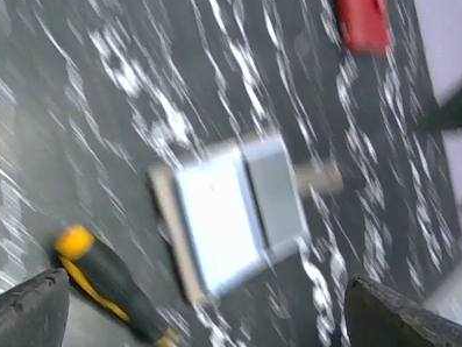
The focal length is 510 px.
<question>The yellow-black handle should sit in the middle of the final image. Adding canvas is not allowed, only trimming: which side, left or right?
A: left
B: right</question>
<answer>B</answer>
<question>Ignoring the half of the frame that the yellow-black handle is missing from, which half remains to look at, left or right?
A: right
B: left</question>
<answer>B</answer>
